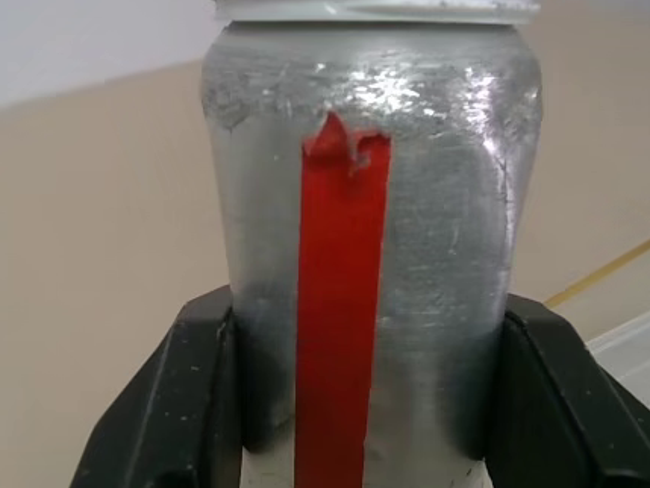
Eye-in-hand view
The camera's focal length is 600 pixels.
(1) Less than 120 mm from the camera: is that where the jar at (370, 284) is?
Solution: Yes.
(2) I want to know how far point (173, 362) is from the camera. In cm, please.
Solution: 7.2
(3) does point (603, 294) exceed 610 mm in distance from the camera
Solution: No.
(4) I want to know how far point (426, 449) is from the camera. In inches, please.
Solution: 3.1
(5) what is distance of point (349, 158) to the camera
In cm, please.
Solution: 6.5
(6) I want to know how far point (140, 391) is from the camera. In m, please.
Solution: 0.068
